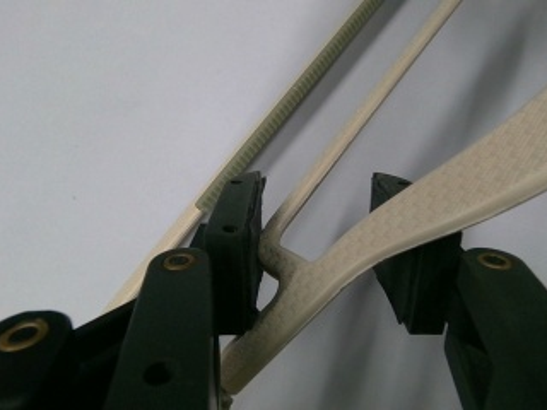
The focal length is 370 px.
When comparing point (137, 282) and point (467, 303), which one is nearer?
point (467, 303)

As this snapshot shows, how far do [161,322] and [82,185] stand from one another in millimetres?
134

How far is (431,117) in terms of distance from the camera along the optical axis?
141mm

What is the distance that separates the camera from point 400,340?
11.5 cm

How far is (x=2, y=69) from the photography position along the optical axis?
0.724 ft

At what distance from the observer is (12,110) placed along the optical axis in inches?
8.05

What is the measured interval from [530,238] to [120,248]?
5.95 inches

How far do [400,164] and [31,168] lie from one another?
171 mm

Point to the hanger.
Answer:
[529, 128]

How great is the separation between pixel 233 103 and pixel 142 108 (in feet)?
0.152

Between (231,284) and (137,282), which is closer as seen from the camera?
(231,284)

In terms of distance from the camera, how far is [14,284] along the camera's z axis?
6.37 inches

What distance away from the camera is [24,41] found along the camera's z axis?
0.741 ft

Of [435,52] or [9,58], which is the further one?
[9,58]

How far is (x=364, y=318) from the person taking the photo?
0.120 m

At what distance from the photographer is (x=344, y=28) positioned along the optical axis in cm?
16.6

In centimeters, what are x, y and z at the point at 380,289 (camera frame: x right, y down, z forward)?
(3.6, 2.8, 12.2)

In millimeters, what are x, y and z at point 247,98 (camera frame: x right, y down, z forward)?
(-12, -48, 167)
